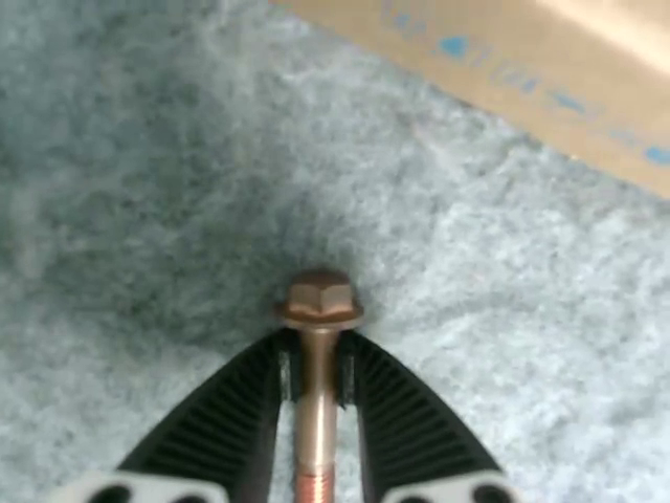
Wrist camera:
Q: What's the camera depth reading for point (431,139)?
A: 109 mm.
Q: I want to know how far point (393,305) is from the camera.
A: The camera is 115 mm from point (393,305).
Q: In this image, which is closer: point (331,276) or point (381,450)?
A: Point (381,450), by the look of it.
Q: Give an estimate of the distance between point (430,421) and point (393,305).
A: It's about 32 mm.
